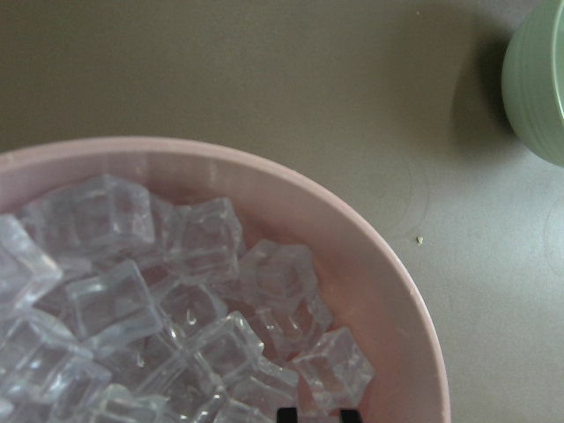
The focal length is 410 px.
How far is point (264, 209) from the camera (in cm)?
14.6
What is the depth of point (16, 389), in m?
0.121
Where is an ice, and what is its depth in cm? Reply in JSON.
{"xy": [336, 369], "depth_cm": 16.5}
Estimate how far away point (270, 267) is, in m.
0.159
